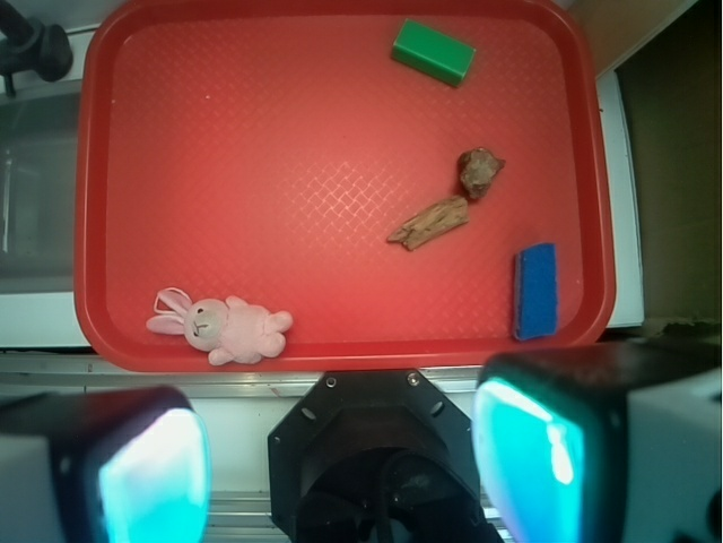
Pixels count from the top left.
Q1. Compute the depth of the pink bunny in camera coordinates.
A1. 252 mm

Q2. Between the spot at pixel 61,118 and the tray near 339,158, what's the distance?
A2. 248 mm

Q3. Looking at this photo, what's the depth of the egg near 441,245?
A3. No egg in view, so I can't say.

